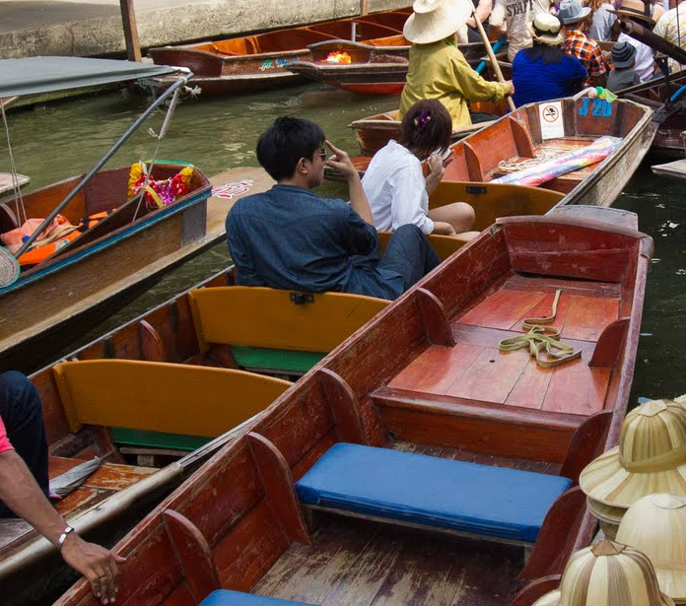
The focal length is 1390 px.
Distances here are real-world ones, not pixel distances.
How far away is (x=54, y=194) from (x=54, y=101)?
7047 mm

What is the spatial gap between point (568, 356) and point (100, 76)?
7.16 ft

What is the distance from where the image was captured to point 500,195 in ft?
27.3

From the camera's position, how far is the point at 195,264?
997 centimetres

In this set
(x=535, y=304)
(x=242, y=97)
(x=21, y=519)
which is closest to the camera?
(x=21, y=519)

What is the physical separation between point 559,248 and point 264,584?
124 inches

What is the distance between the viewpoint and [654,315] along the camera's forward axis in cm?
890

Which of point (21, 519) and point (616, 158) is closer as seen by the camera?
point (21, 519)

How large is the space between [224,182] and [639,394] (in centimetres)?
397

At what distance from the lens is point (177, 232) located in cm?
839

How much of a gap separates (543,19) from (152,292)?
3.67 m

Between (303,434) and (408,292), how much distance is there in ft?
4.14

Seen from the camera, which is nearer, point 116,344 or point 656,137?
point 116,344

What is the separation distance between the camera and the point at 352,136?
13461 mm

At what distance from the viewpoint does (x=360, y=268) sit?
6.08 meters

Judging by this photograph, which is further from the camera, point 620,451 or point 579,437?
point 579,437

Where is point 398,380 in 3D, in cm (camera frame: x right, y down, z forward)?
(22, 31, 549)

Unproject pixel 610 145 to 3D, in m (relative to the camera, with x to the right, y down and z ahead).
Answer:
(1.92, -1.13, 9.91)

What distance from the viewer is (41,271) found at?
723 centimetres

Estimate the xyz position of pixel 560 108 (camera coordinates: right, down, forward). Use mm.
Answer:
(1607, -1434, 10255)

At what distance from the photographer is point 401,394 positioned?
523 centimetres

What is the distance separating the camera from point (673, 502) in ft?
11.0

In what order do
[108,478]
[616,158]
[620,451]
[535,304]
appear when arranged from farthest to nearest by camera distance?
1. [616,158]
2. [535,304]
3. [108,478]
4. [620,451]
